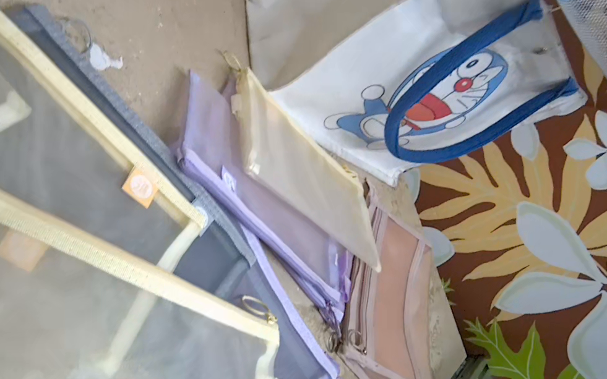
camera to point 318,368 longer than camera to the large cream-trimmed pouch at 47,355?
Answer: Yes.
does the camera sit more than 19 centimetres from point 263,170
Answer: Yes.
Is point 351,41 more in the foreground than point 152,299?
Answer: No.
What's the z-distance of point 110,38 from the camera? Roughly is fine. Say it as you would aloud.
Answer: Thirty-one centimetres.
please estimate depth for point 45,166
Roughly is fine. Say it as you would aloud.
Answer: Twenty-one centimetres.
